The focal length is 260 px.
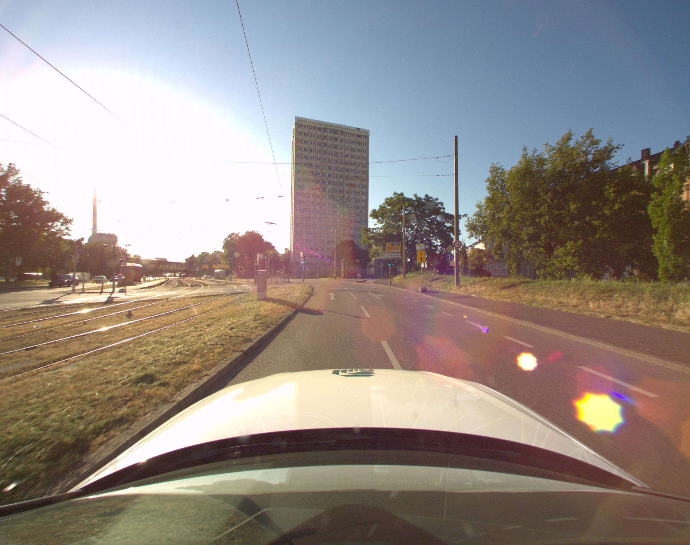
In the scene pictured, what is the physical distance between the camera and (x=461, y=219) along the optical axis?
169 ft

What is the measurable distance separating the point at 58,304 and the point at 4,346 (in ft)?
32.1

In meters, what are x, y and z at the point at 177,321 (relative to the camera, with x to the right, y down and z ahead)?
(-5.57, 1.60, 8.35)

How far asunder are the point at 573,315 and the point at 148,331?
41.0ft

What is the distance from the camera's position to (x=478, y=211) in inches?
996

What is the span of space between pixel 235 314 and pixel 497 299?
39.6ft

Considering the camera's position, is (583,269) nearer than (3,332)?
No

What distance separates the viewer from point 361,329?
7025mm

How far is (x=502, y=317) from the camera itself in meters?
8.39

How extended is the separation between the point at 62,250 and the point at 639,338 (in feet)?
197

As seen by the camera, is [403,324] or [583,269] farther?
[583,269]

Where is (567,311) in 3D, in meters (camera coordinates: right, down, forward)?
(7.45, 1.38, 8.86)

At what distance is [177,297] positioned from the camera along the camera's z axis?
16150 millimetres

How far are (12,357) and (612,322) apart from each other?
44.4 feet

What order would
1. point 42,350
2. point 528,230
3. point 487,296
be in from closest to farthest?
point 42,350 < point 487,296 < point 528,230

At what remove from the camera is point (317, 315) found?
365 inches

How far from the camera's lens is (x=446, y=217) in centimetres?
5136

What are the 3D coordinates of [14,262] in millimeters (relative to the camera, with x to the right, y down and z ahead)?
(-43875, -1089, 33776)

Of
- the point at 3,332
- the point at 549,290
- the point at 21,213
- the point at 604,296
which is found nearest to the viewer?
the point at 3,332

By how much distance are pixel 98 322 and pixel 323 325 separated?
6.92 metres

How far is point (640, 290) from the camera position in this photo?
8476 millimetres

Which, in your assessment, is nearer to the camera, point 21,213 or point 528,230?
point 528,230

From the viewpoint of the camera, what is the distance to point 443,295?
1517cm
